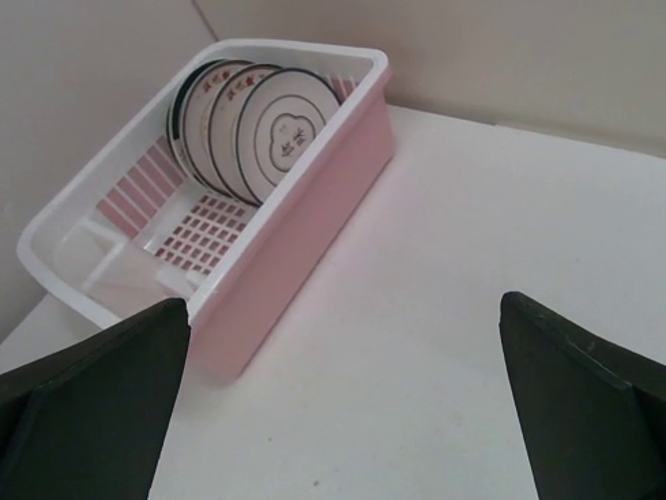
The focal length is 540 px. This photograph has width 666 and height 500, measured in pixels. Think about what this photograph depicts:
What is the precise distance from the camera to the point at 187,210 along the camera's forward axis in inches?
31.00

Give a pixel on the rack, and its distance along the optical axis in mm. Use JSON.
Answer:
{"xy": [311, 214], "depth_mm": 601}

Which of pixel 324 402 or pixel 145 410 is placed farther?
pixel 324 402

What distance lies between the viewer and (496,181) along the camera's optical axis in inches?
25.55

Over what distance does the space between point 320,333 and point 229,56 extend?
42.8 centimetres

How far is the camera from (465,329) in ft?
1.815

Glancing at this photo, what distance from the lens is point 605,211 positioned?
0.573 metres

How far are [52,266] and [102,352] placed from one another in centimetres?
60.2

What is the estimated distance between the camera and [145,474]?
4.79 inches

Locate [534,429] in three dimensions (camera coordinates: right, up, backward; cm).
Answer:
(4.5, -4.0, -11.9)

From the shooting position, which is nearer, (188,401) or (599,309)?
(599,309)

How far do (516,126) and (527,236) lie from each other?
0.184 meters

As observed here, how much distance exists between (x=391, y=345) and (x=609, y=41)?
1.260 feet

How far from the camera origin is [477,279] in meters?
0.581

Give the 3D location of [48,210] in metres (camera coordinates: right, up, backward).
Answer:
(-0.346, 0.048, -0.670)

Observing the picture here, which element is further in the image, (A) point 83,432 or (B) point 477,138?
(B) point 477,138

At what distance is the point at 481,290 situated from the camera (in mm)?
571

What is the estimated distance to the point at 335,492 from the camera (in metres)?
0.504
